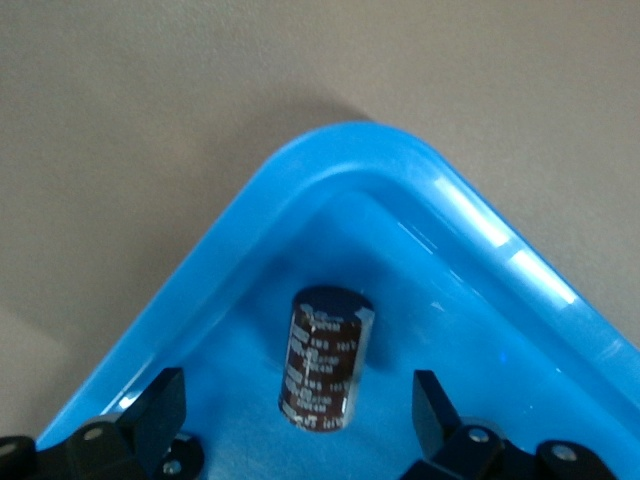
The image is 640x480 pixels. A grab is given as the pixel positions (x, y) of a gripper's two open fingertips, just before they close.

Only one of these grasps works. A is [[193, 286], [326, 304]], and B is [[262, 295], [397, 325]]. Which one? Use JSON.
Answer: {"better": "B", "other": "finger_hits_object"}

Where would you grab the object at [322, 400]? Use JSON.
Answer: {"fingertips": [[260, 334], [388, 352]]}

